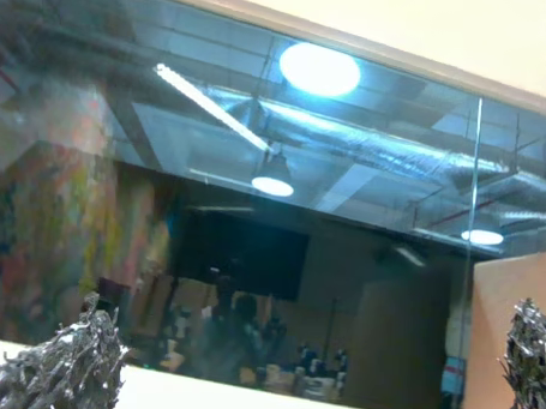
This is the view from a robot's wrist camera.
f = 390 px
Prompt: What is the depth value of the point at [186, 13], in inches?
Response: Roughly 45.4 in

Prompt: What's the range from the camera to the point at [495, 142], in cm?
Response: Roughly 127.2 cm

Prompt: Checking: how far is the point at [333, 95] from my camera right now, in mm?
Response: Roughly 1196 mm

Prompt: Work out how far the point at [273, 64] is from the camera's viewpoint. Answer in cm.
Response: Roughly 122.9 cm

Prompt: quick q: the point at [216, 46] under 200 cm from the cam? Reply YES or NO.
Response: YES

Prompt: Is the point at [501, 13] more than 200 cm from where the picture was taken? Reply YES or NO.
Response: NO

